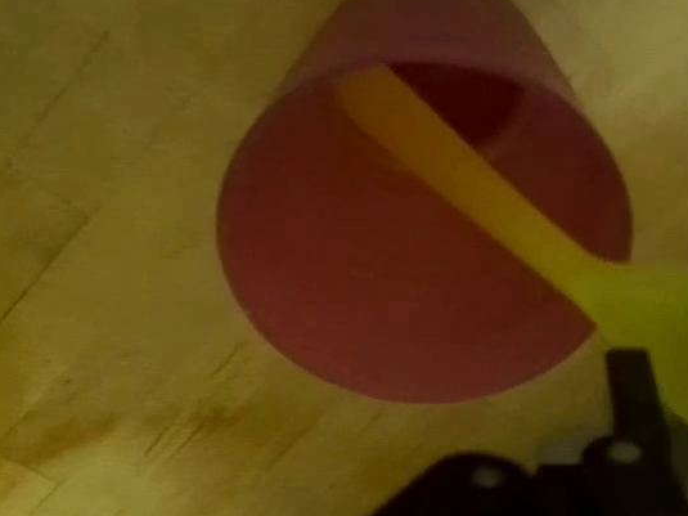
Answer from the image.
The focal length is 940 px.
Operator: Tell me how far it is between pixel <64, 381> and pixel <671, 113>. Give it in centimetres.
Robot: Looks like 20.1 centimetres.
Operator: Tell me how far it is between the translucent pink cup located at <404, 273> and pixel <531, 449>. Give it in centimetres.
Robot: Looks like 14.6 centimetres.
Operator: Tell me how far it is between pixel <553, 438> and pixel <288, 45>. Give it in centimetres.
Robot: Looks like 15.8 centimetres.
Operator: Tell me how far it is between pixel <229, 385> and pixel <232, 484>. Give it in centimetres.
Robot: Looks like 4.6 centimetres.
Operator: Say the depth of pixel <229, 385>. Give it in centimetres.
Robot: Close to 31.1 centimetres.
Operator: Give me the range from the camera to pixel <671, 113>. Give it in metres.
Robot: 0.246 metres, roughly.
